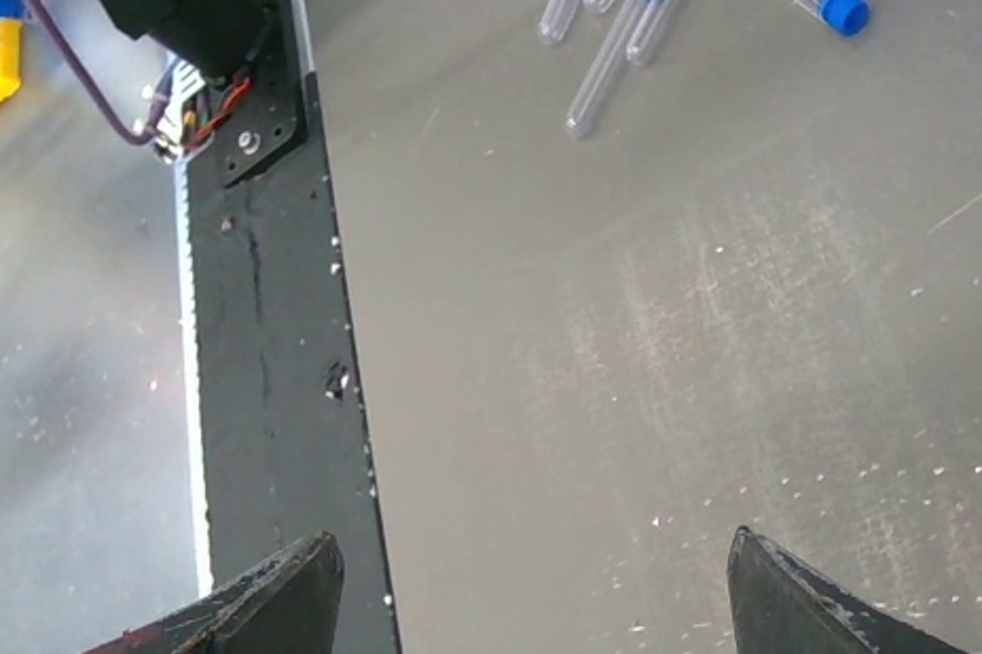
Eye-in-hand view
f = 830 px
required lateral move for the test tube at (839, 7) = Right.
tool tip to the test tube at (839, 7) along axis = 0.252 m.
